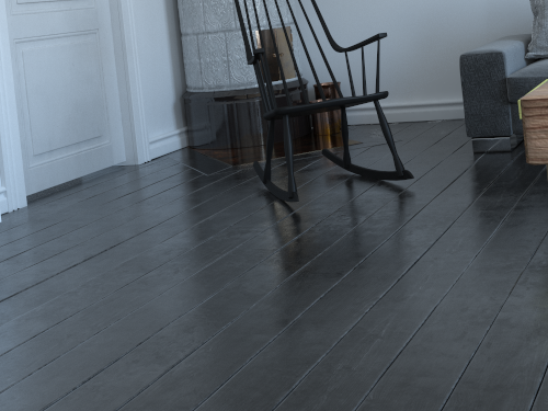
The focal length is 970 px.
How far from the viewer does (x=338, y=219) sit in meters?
3.64

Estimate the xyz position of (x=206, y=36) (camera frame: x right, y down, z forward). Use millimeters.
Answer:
(-397, -968, 5591)

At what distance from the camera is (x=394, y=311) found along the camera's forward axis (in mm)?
2578

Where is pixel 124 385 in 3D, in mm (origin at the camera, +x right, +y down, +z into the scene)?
(-332, 393, 2354)

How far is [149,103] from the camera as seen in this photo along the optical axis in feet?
18.5

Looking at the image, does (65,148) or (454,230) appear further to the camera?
(65,148)

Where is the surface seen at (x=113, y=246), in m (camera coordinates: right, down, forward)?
(-0.58, 0.14, 3.69)

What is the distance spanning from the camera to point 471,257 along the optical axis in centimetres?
295

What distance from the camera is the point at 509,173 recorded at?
405 centimetres

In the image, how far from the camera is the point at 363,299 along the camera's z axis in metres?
2.71

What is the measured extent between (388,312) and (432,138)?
2.73 m

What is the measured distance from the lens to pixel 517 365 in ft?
7.01

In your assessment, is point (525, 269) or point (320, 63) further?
point (320, 63)

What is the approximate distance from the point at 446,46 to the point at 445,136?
2.47 ft

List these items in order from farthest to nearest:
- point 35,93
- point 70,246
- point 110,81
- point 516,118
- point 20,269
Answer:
point 110,81
point 35,93
point 516,118
point 70,246
point 20,269

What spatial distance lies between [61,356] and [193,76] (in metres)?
3.33

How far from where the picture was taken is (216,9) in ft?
18.1

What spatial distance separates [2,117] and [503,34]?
2814 millimetres

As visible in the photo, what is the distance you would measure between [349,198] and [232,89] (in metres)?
1.84

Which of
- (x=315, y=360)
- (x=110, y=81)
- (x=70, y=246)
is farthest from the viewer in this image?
(x=110, y=81)

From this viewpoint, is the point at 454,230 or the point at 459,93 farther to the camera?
the point at 459,93

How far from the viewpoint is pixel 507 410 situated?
1945mm

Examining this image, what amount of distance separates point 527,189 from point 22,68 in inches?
98.4
